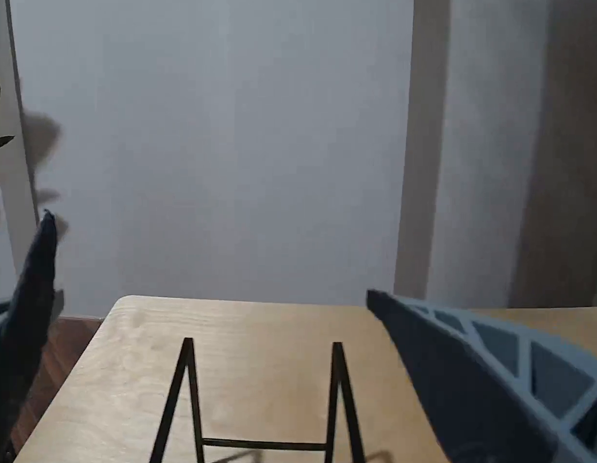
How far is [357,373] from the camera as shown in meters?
0.528

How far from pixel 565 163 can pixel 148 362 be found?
1558mm

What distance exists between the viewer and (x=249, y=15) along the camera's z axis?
1.226 metres

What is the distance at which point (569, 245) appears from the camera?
5.655ft

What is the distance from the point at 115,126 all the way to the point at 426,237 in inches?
45.11

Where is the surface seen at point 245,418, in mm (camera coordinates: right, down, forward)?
(-48, 180, 461)

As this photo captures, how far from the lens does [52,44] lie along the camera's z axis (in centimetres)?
141.7

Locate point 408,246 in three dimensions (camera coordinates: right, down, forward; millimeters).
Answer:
(388, 58, 1717)

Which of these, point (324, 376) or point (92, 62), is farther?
point (92, 62)

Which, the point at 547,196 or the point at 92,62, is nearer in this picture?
the point at 92,62

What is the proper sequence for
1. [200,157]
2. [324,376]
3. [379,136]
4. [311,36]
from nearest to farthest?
[324,376]
[311,36]
[379,136]
[200,157]

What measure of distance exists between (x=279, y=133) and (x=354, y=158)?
0.231 metres

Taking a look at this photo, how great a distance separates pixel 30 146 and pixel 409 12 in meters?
1.354

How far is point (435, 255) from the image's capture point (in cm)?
173.1

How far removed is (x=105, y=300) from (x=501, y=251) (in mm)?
1492

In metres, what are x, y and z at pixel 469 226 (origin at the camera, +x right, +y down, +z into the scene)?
(0.589, -0.011, 1.690)

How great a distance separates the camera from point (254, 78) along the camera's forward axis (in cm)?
129.8

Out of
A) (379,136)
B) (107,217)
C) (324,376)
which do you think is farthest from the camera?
(107,217)

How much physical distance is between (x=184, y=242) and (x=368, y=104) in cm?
82.7

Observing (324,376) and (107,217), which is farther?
(107,217)

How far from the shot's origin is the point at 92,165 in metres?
1.597

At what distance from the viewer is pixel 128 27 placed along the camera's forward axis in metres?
1.400

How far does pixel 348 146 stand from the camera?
1.382m
